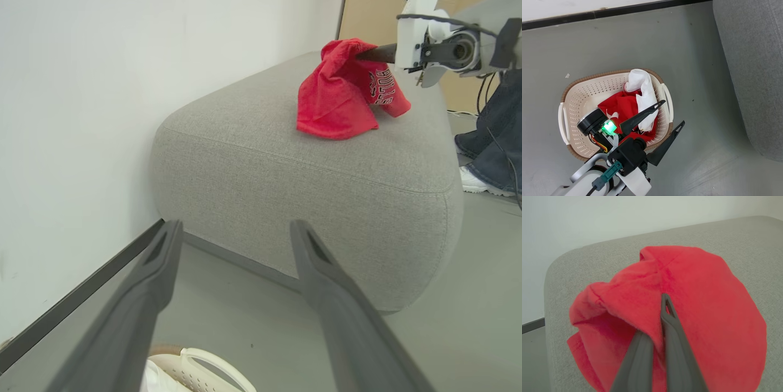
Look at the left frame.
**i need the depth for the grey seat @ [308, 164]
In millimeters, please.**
415mm

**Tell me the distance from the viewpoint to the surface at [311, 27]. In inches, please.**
49.0in

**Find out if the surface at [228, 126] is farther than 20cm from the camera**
yes

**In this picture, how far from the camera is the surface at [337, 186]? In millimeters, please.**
401mm

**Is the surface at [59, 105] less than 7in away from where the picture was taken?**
no

